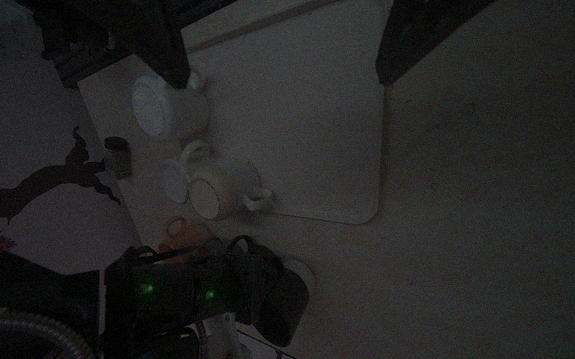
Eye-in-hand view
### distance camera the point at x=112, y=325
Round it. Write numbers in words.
Six inches

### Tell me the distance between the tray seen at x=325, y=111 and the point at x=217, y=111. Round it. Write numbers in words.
Eight inches

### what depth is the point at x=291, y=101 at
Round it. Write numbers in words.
Twelve inches

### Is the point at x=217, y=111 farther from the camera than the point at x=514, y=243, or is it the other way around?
The point at x=217, y=111

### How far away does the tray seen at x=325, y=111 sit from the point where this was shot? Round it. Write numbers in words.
Eleven inches

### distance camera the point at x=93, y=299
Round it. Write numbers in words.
Six inches

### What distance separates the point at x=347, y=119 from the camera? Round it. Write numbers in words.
Ten inches

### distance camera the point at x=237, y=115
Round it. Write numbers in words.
Fourteen inches

